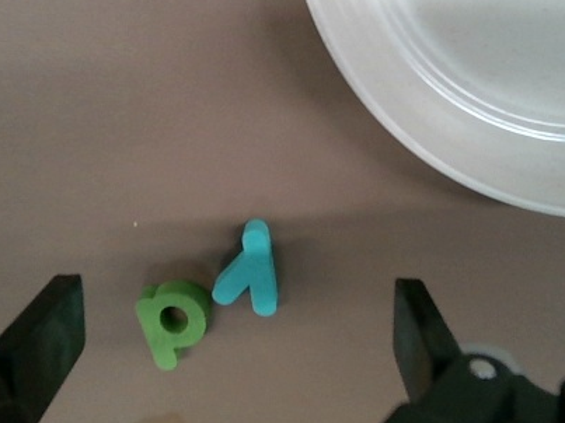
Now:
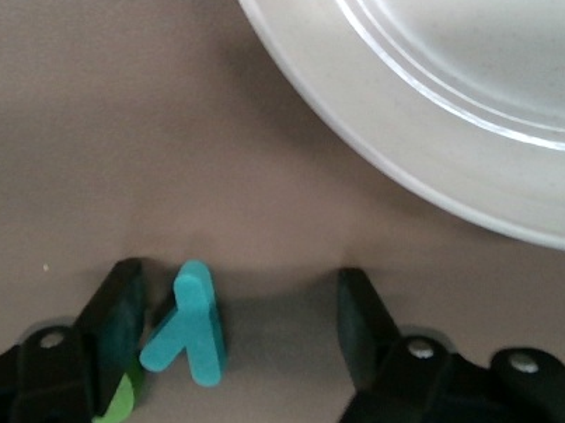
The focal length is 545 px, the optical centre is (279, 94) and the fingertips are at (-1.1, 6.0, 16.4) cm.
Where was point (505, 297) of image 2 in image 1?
[495, 249]
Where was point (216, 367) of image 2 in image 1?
[273, 301]
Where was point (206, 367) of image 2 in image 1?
[265, 301]
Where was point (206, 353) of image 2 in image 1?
[265, 290]
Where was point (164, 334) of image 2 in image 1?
[232, 275]
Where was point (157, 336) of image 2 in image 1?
[226, 277]
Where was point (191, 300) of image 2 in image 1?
[254, 247]
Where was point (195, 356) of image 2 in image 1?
[256, 293]
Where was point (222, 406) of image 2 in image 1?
[275, 332]
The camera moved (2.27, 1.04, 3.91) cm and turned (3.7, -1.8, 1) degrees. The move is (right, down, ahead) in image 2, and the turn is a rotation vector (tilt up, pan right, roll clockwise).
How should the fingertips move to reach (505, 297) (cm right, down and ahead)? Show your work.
Match in image 1: (495, 249)
Lens distortion: small
With the camera's turn undone = (495, 249) rotated by (-3.7, 1.8, -1) degrees = (523, 286)
Disparity in x = 523 - 505 = 18 px
Pixels from centre = 523 - 279 = 244 px
Depth = (focal length · move right - pixels from centre · move ahead) / disparity = (545 · 2.27 - 244 · 3.91) / 18 = (1237.15 - 954.04) / 18 = 283.11 / 18 = 15.7 cm
Right of the camera = (x - centre x) · depth / focal length = (505 - 279) · 15.7 / 545 = 6.5 cm
Down from the camera = (y - centre y) · depth / focal length = (297 - 94) · 15.7 / 545 = 5.8 cm
Offset = (right, down, depth) - fingertips = (6.5, 5.8, 15.7) - (-1.1, 6.0, 16.4) = (7.6, -0.2, -0.7) cm
Between the fingers? no
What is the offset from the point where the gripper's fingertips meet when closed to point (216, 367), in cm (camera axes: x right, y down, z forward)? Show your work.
Match in image 1: (273, 301)
Lens distortion: small
With the camera's turn undone = (273, 301) rotated by (-3.7, 1.8, -1) degrees = (294, 342)
Disparity in x = 294 - 216 = 78 px
Pixels from centre = 294 - 279 = 15 px
Depth = (focal length · move right - pixels from centre · move ahead) / disparity = (545 · 2.27 - 15 · 3.91) / 78 = (1237.15 - 58.65) / 78 = 1178.5 / 78 = 15.1 cm
Right of the camera = (x - centre x) · depth / focal length = (216 - 279) · 15.1 / 545 = -1.7 cm
Down from the camera = (y - centre y) · depth / focal length = (367 - 94) · 15.1 / 545 = 7.6 cm
Offset = (right, down, depth) - fingertips = (-1.7, 7.6, 15.1) - (-1.1, 6.0, 16.4) = (-0.6, 1.6, -1.3) cm
Between the fingers? maybe
